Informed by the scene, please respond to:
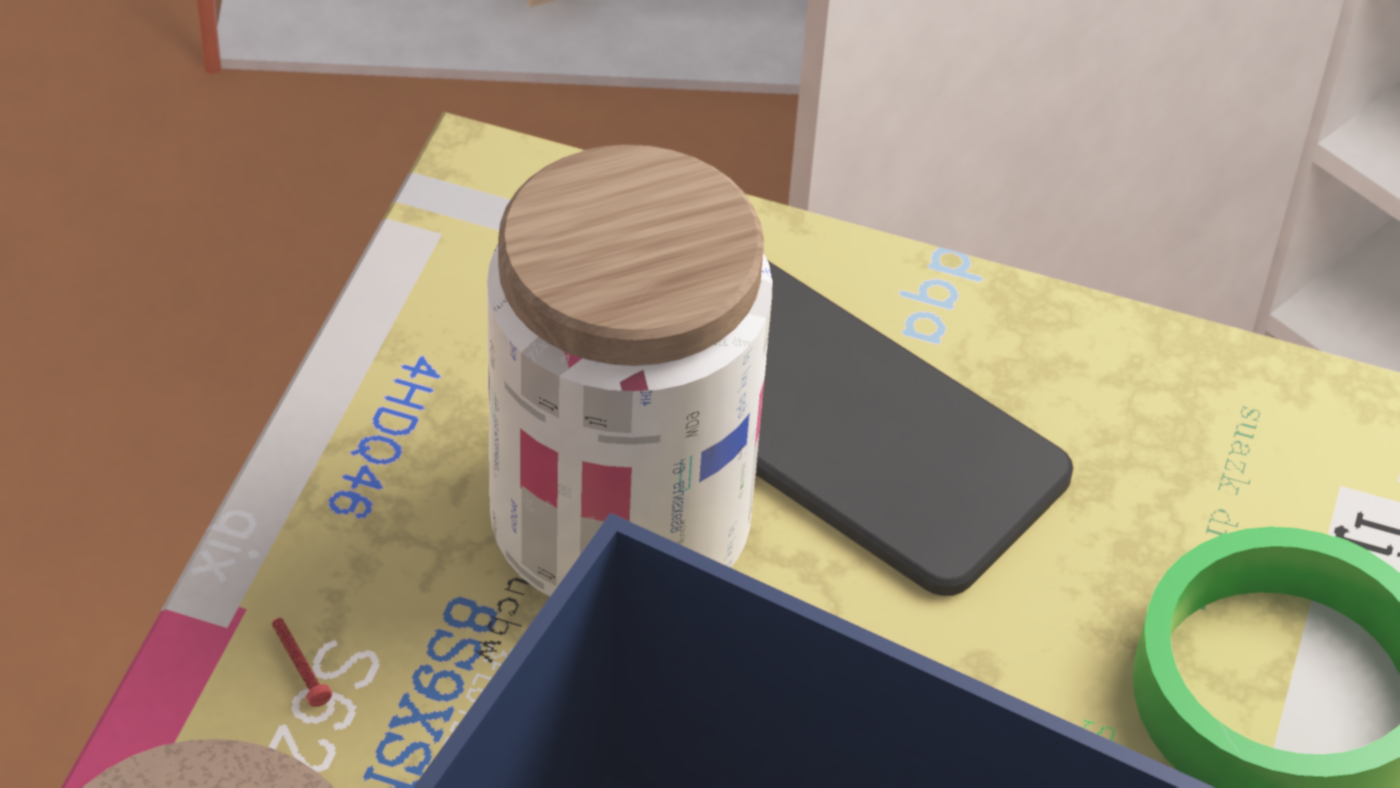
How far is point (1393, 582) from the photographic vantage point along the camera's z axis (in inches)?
36.35

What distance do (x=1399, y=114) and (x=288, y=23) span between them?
90.6 cm

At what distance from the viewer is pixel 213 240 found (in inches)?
88.31

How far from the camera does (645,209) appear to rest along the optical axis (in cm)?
86.3

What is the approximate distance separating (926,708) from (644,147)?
193 millimetres

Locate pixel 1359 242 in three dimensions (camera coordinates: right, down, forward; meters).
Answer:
(0.445, -0.102, 2.049)

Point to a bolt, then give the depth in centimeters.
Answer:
[302, 666], 90.8 centimeters

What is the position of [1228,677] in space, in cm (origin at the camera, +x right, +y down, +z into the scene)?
(16.1, 8.7, 92.7)

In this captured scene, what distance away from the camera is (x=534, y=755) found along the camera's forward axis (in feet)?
2.675

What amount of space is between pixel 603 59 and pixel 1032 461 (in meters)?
1.442

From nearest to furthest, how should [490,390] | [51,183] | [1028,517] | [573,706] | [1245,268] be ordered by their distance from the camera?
[573,706] < [490,390] < [1028,517] < [1245,268] < [51,183]

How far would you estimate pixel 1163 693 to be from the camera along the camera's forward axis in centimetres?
89.3

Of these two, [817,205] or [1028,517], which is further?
[817,205]

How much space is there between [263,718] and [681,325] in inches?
7.17

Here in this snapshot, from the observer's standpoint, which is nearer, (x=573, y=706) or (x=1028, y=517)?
(x=573, y=706)

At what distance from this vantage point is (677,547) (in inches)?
31.47

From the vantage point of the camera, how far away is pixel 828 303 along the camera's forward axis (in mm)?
1008

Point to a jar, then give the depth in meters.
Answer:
(624,357), 0.839 meters

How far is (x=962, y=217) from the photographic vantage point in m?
1.647
